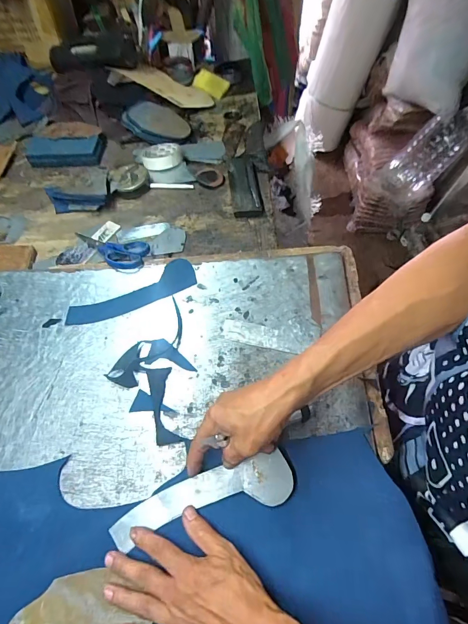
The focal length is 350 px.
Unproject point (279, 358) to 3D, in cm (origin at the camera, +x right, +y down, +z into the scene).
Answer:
(6.1, 6.3, 47.6)

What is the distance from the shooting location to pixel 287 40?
108.8 cm

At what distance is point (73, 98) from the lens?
81.8 centimetres

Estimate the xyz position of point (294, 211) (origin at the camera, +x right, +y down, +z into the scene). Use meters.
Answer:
(0.181, -0.299, 1.054)

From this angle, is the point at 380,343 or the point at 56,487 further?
the point at 56,487

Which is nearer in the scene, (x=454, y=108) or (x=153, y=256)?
(x=153, y=256)

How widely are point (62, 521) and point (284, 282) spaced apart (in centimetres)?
41.1

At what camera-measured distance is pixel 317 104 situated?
2.024m

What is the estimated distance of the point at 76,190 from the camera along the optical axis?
2.203 ft

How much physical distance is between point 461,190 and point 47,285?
1.699 m

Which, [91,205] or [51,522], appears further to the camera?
[91,205]

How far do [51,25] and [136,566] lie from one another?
111.2cm

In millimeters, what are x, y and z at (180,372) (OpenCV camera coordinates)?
(-72, 83, 481)

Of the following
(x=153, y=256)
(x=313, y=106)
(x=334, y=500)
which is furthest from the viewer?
(x=313, y=106)

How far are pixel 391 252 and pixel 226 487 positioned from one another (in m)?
1.749

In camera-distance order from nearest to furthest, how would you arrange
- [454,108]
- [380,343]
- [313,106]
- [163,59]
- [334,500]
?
[380,343], [334,500], [163,59], [454,108], [313,106]

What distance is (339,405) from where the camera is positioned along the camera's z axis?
17.41 inches

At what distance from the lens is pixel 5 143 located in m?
0.816

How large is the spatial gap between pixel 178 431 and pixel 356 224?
1.533m

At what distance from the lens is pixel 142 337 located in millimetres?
512

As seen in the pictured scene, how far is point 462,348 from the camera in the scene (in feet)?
1.119

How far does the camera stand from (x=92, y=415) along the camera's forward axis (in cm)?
45.9

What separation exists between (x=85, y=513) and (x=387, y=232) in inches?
66.55
